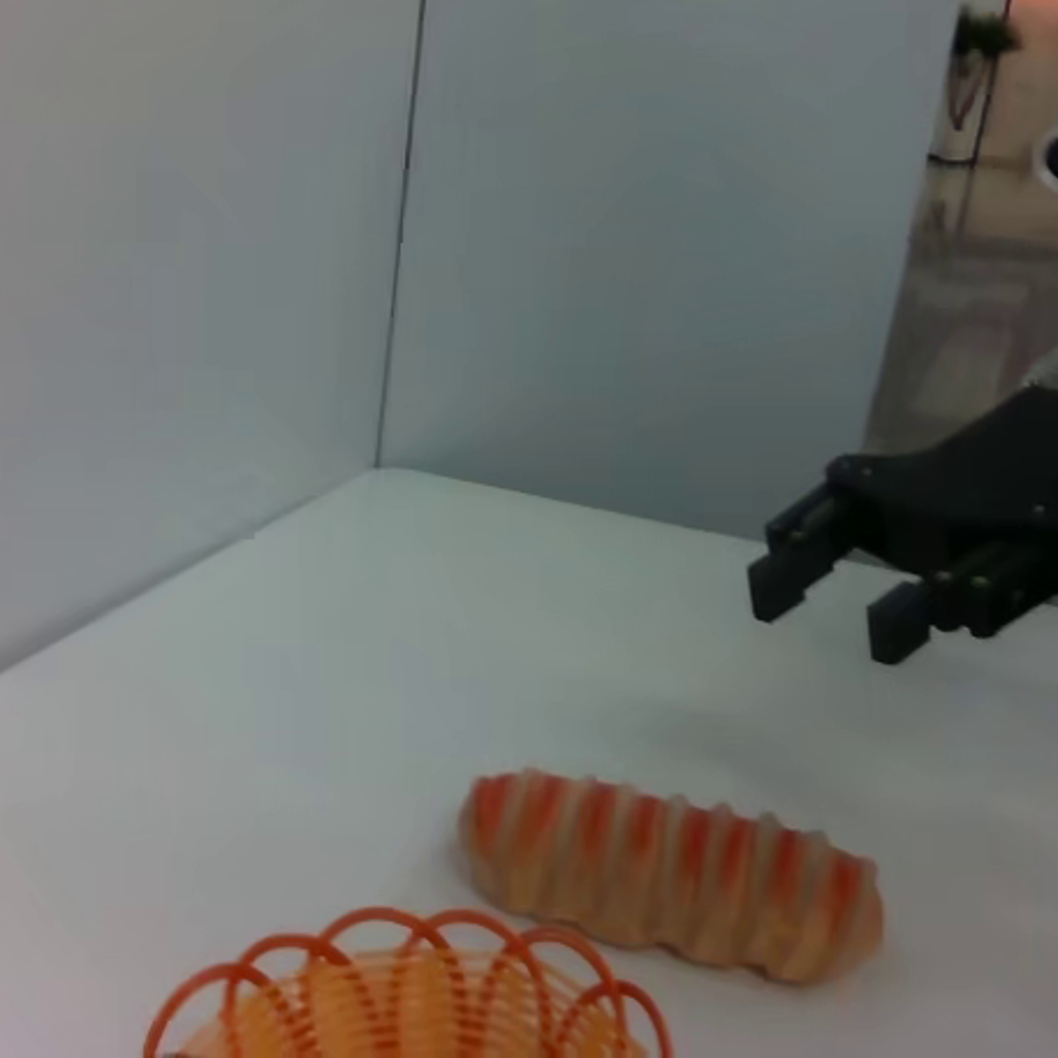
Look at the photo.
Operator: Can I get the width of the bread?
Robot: 4.7 cm
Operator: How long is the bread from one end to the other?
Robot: 13.9 cm
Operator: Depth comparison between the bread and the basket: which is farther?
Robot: the bread
